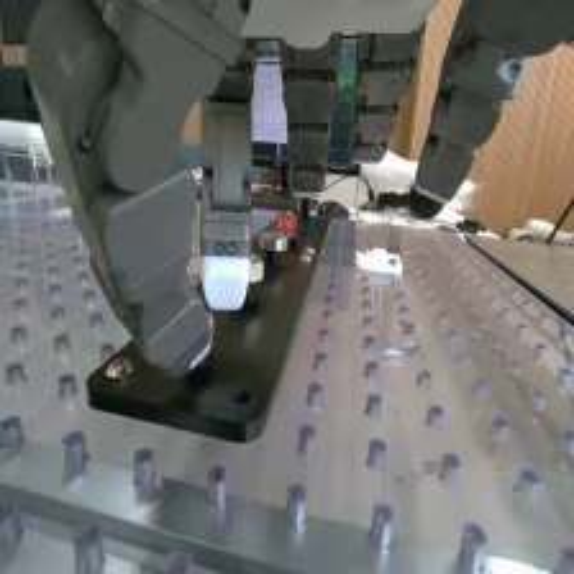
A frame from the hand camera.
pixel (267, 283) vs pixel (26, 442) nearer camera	pixel (26, 442)
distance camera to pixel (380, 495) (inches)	4.2
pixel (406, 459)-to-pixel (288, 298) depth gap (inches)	3.7
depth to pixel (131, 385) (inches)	5.1
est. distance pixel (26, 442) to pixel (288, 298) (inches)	5.4
